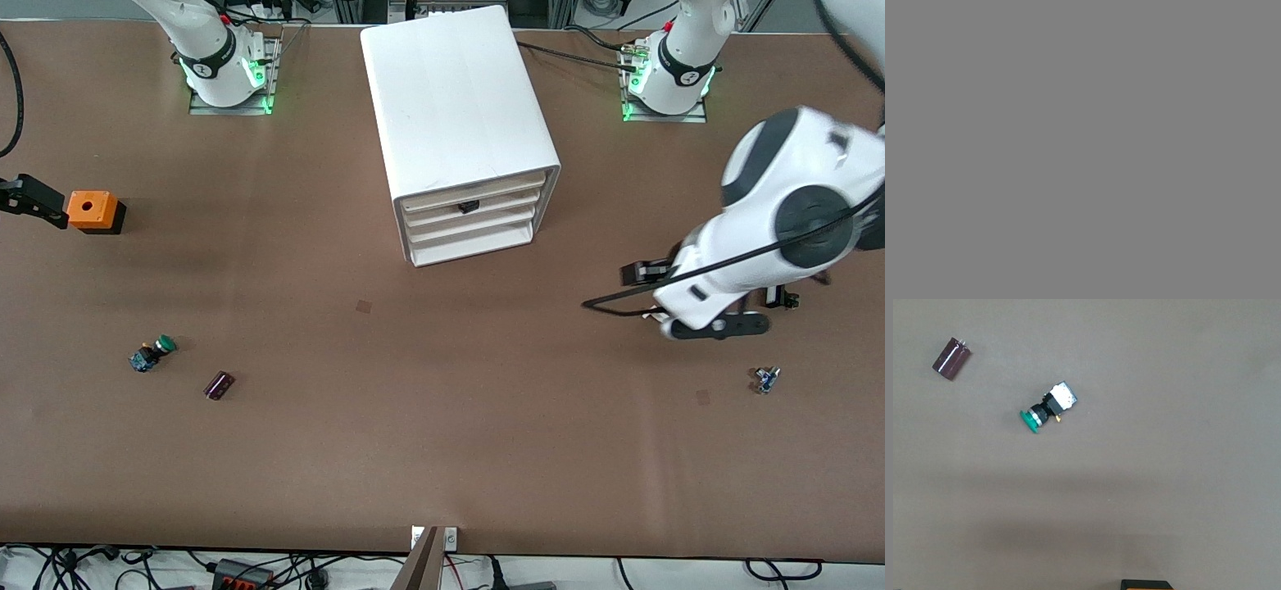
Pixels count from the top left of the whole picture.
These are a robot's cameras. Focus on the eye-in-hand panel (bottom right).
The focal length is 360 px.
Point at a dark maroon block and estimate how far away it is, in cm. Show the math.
Position in the image: (950, 358)
Endpoints: (941, 375), (962, 343)
Span in pixels = √((962 − 941)² + (375 − 343)²) = 38 px
Actual span ≈ 5.3 cm
Depth = focal length × actual span / span in pixels = 360 × 5.3 / 38 = 50.2 cm
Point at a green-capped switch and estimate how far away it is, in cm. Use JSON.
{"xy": [1047, 407], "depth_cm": 50.2}
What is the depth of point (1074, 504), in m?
0.55
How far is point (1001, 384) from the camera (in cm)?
51.8
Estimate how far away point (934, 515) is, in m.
0.55
